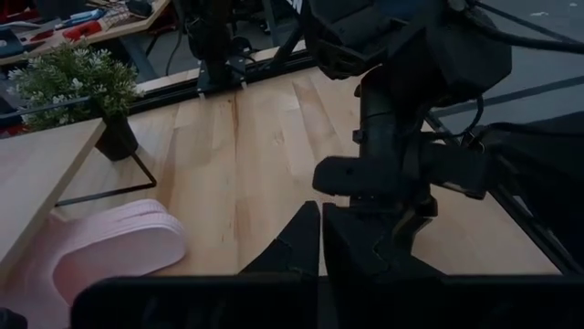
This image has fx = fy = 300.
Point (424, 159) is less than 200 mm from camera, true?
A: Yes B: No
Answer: B
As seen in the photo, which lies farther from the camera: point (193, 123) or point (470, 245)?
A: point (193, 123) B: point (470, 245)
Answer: A
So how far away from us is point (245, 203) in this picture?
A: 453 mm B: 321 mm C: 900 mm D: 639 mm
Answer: A
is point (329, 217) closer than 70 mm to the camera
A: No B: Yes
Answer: A
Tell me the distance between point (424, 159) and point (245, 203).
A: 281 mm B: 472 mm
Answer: A
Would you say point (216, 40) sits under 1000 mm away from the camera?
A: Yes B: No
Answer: A
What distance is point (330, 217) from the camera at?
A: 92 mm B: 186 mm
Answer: A
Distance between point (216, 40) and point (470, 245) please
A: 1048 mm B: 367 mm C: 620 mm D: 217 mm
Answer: C
